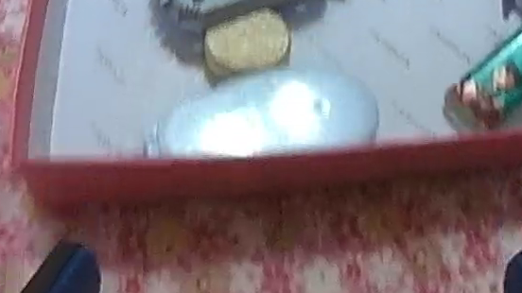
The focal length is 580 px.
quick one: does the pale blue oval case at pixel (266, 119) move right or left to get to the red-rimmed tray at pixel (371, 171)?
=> Right.
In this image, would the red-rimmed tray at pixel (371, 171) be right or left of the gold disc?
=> Right.
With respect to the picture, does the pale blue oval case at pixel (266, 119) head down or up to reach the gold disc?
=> Up.
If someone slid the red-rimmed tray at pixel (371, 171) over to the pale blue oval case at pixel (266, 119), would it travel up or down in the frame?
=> Up.
